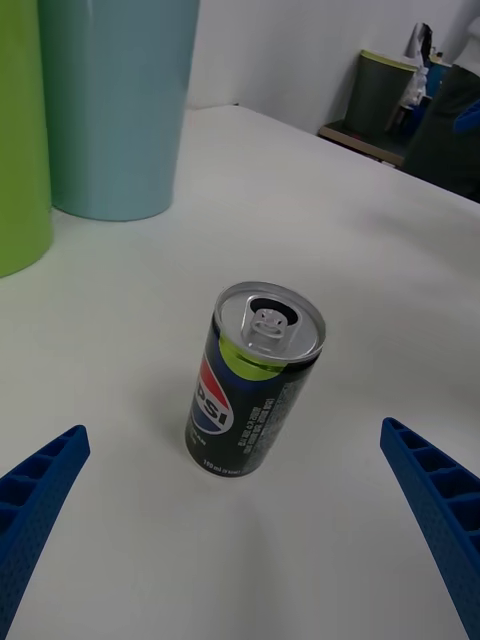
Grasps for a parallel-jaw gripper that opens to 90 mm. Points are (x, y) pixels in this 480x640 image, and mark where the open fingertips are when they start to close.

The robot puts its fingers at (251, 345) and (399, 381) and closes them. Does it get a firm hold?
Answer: No

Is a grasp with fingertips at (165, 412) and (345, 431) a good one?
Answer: No

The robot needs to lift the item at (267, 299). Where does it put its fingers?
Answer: [[187, 336], [327, 386]]

